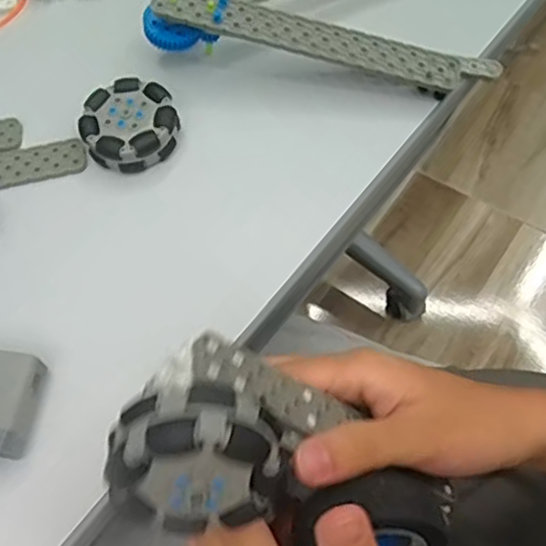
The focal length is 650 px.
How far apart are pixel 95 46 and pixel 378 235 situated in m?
0.715

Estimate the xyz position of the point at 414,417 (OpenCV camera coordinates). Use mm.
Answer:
(58, 60, 275)

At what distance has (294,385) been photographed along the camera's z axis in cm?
27.3

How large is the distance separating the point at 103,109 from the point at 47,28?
11.9cm

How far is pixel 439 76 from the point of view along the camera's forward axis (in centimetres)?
41.6

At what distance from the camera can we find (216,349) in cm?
25.1

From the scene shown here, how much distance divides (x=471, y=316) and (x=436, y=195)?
228mm

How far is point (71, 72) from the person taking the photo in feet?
1.478

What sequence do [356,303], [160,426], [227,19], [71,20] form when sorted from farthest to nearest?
[356,303] → [71,20] → [227,19] → [160,426]

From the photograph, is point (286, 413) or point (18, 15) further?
point (18, 15)

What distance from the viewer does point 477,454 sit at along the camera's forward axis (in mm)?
281

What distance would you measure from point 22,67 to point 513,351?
0.799m

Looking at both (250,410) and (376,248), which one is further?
(376,248)

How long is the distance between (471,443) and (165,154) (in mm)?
254

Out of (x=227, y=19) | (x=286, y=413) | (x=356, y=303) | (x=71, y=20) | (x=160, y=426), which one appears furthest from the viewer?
(x=356, y=303)

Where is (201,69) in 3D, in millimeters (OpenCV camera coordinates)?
(-50, -142, 450)

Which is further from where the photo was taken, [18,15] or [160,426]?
[18,15]

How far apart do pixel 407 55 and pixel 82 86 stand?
219mm

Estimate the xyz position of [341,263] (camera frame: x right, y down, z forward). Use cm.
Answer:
(11.5, -1.6, 111.8)

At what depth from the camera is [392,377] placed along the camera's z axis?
0.286 m

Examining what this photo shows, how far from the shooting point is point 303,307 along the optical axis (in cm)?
123.1

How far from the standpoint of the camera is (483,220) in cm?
110.7

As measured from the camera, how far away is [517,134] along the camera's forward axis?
3.899 feet
